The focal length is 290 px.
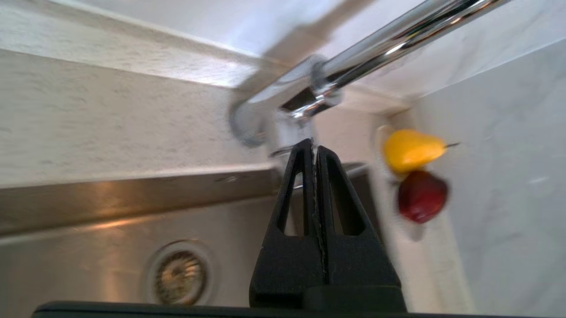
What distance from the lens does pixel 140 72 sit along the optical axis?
9.62 inches

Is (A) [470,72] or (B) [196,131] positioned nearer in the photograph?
(B) [196,131]

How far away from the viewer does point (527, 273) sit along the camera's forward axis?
1.442ft

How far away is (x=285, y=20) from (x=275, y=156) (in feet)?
0.401

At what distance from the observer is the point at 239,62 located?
279mm

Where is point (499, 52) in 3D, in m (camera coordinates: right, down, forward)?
(0.314, -0.160, 0.415)

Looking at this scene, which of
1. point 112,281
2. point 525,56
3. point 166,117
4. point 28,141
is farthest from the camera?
point 525,56

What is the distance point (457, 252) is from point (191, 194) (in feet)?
1.527

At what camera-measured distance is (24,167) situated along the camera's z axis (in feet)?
0.571

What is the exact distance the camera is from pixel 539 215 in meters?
0.429

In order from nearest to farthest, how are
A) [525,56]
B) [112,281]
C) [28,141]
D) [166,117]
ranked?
[28,141] < [166,117] < [112,281] < [525,56]

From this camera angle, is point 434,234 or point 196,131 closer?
point 196,131

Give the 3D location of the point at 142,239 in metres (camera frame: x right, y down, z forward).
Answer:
(-0.193, 0.105, 0.390)

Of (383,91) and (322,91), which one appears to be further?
(383,91)

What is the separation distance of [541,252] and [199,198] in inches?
20.27

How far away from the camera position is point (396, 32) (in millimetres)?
206

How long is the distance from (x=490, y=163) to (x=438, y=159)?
0.264 ft

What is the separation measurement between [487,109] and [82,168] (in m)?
0.560

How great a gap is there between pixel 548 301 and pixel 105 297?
0.615 metres

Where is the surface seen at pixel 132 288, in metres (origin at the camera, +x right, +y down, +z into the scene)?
(-0.192, 0.160, 0.363)

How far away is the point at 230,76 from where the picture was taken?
0.290m

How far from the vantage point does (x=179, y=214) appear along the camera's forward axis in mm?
434

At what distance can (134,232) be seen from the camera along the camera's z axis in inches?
15.23
